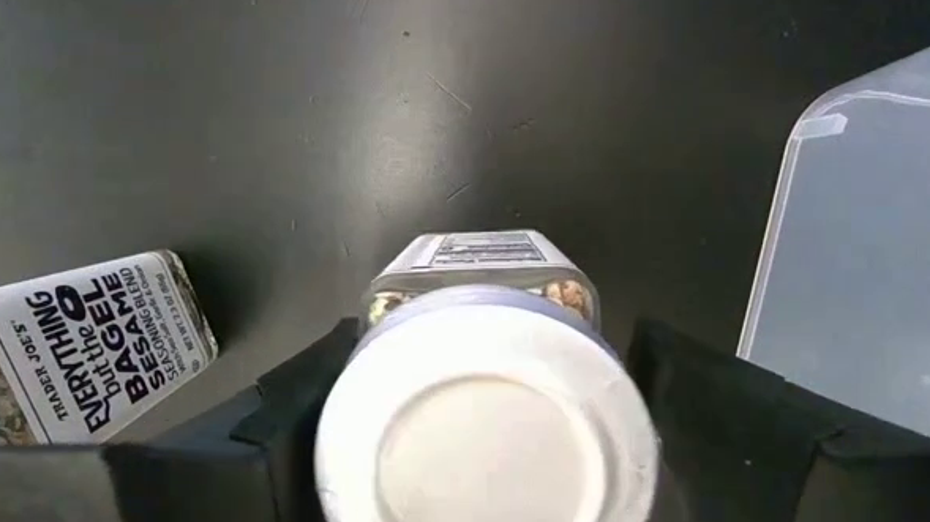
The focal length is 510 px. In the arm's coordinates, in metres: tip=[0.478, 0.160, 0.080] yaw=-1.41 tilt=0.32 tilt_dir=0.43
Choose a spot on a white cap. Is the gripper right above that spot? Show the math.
White cap: pixel (356, 439)
Where the gripper would land: (498, 346)
Gap right in the image ≈ -0.019 m
Gap up in the image ≈ -0.003 m
Image right, in the arm's axes = (cos(yaw), sin(yaw)) = (cos(-1.41), sin(-1.41)) = (0.160, -0.987)
Image up, in the arm's axes = (-sin(yaw), cos(yaw)) = (0.987, 0.160)
Move = gap right × image right + gap up × image up = -0.019 × (0.160, -0.987) + (-0.003) × (0.987, 0.160) = (-0.006, 0.018) m
Goal = tip + move = (0.478, 0.160) + (-0.006, 0.018) = (0.472, 0.178) m
Length of the move = √((-0.006)² + 0.018²) = 0.019 m
Lined up (within 0.02 m)? 0.019 < 0.02, so yes
